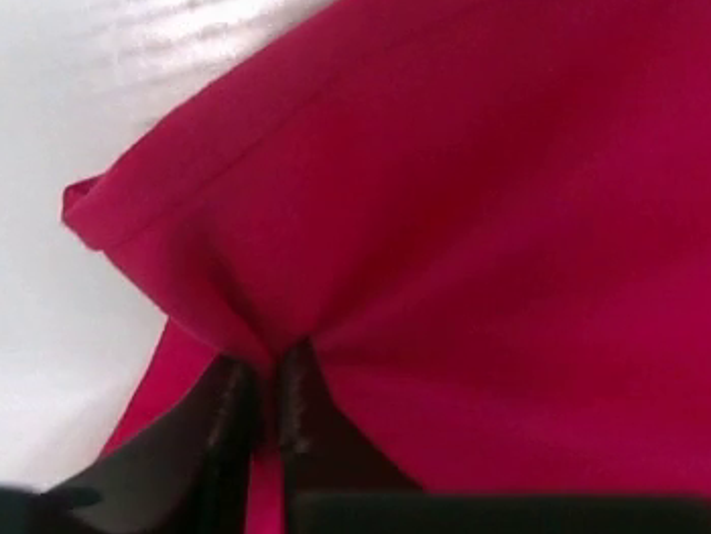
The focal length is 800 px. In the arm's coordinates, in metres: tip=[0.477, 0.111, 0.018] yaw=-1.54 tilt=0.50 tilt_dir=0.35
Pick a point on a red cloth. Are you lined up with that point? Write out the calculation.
Red cloth: at (592, 189)
Going straight down, the gripper lands at: (268, 346)
Offset right in the picture ≈ 0.052 m
Offset up in the picture ≈ 0.036 m
Picture right, in the arm's axes = (cos(yaw), sin(yaw)) = (cos(-1.54), sin(-1.54)) = (0.031, -1.000)
Picture up, in the arm's axes = (-sin(yaw), cos(yaw)) = (1.000, 0.031)
Move = offset right · picture right + offset up · picture up = 0.052 · (0.031, -1.000) + 0.036 · (1.000, 0.031) = (0.038, -0.051) m
Target = tip + move = (0.477, 0.111) + (0.038, -0.051) = (0.515, 0.060) m
Distance to move = √(0.038² + (-0.051)²) = 0.064 m
Lined up (within 0.02 m)? 0.064 ≥ 0.02, so no
